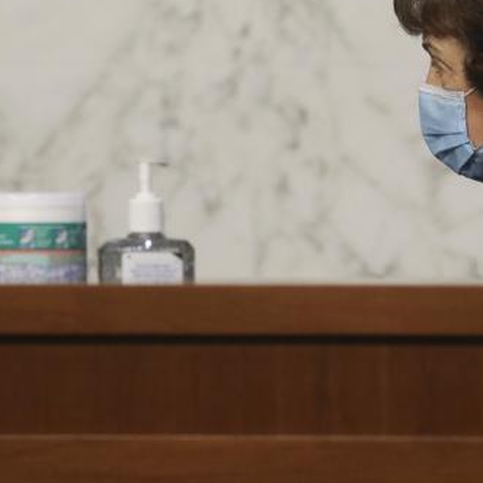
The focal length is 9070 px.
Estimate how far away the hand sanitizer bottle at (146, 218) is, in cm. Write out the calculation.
Endpoints: (146, 162), (146, 284)
Physical size ≈ 10.4 cm
Apparent size = 284 - 162 = 122 px
Depth = focal length × physical size / apparent size = 9070 × 10.4 / 122 = 773.2 cm
